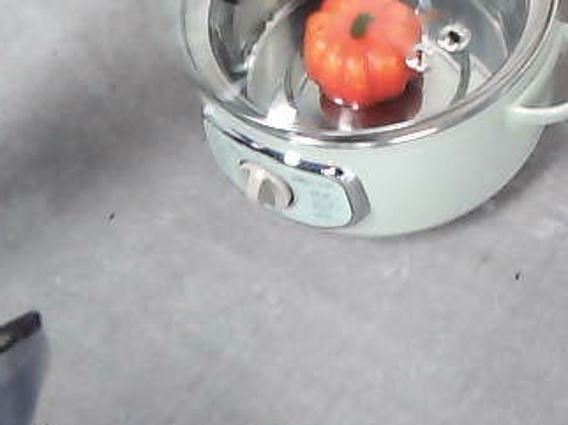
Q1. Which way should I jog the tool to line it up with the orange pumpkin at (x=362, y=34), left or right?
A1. right

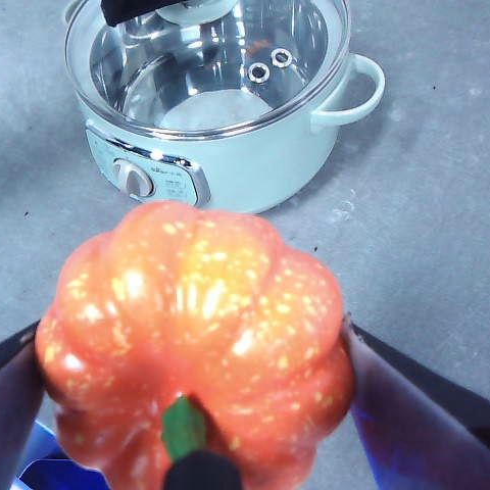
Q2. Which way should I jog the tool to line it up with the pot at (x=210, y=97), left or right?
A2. right

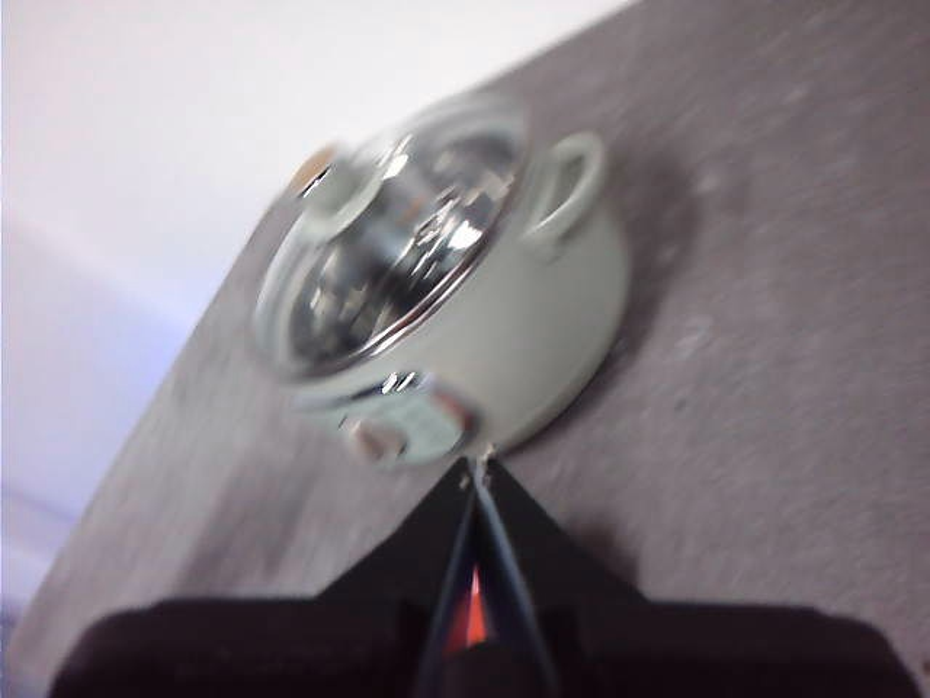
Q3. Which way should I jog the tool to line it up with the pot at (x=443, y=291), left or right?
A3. left

